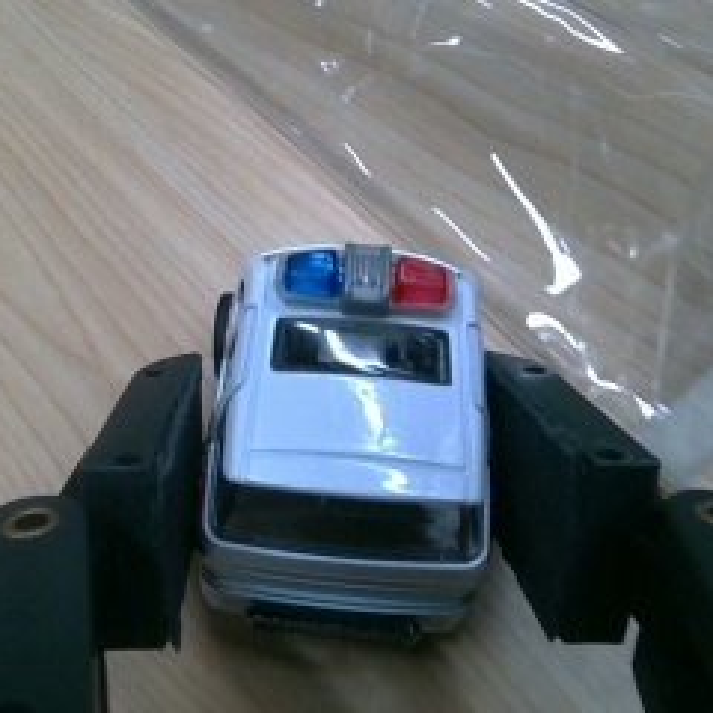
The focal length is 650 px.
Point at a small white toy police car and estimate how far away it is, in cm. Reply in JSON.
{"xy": [343, 479], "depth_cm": 7.0}
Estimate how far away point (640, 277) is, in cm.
13.4
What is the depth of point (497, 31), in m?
0.180
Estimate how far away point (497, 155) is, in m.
0.153
